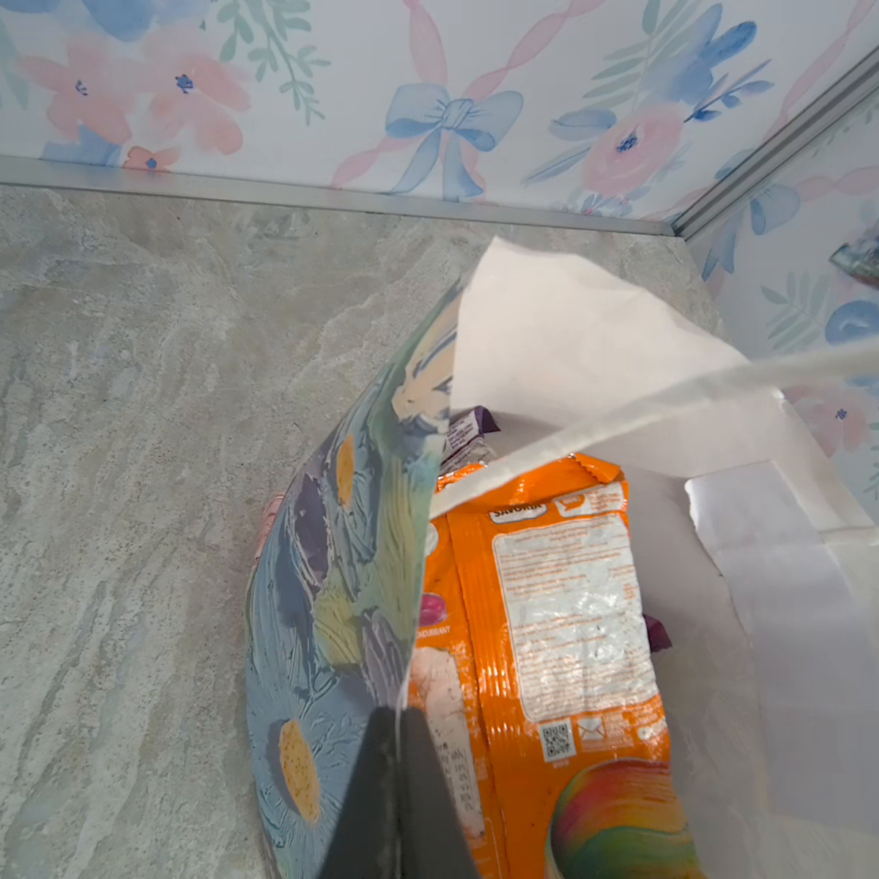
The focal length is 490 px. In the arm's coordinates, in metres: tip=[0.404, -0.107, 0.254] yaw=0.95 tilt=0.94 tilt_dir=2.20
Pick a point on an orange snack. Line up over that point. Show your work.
Orange snack: at (563, 609)
Where the gripper would land: (303, 714)
Error right in the picture ≈ 0.083 m
Error up in the picture ≈ 0.031 m
Picture right, in the arm's axes = (cos(yaw), sin(yaw)) = (cos(0.95), sin(0.95)) = (0.582, 0.813)
Picture up, in the arm's axes = (-sin(yaw), cos(yaw)) = (-0.813, 0.582)
Move = error right × picture right + error up × picture up = 0.083 × (0.582, 0.813) + 0.031 × (-0.813, 0.582) = (0.023, 0.086) m
Target = tip + move = (0.404, -0.107) + (0.023, 0.086) = (0.427, -0.021) m
Length of the move = √(0.023² + 0.086²) = 0.089 m
Lined up before moving (within 0.02 m)? 0.089 ≥ 0.02, so no
